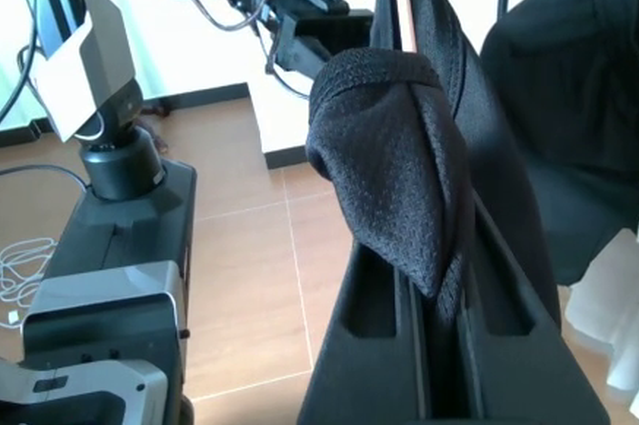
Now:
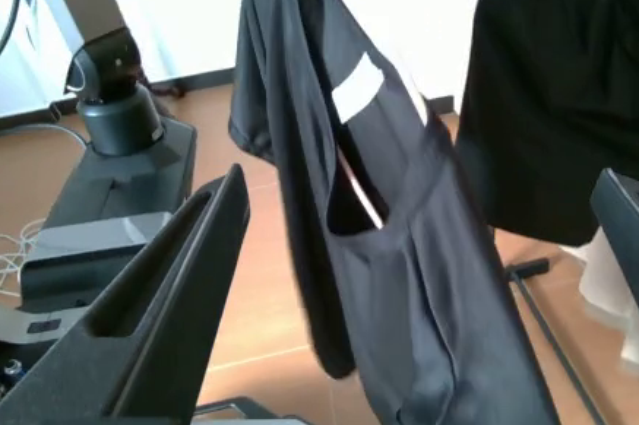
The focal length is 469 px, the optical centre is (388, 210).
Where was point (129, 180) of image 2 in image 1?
[131, 225]
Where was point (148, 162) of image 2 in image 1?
[150, 207]
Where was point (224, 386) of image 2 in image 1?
[214, 417]
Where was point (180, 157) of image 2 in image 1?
[182, 200]
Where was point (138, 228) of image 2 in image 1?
[144, 277]
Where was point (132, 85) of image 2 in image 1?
[134, 128]
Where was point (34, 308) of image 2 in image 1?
[38, 364]
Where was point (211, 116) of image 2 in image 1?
[197, 136]
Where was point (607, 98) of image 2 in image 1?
[600, 152]
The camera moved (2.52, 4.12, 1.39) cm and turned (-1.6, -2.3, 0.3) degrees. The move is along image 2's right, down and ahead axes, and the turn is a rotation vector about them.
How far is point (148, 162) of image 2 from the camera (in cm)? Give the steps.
Same point in image 1: (150, 207)
Lens distortion: small
Corrected for the turn = (150, 207) rotated by (1.6, 2.3, -0.3) degrees = (173, 195)
Disparity in y = 195 - 162 = 33 px
Pixels from centre = 195 - 210 = -15 px
Depth = (focal length · move down - pixels from centre · move ahead) / disparity = (469 · 4.12 - (-15) · 1.39) / 33 = (1932.28 - (-20.85)) / 33 = 1953.13 / 33 = 59.2 cm
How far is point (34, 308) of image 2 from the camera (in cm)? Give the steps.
Same point in image 1: (38, 364)
Lens distortion: too large to triangulate
Depth ≈ 44.7 cm
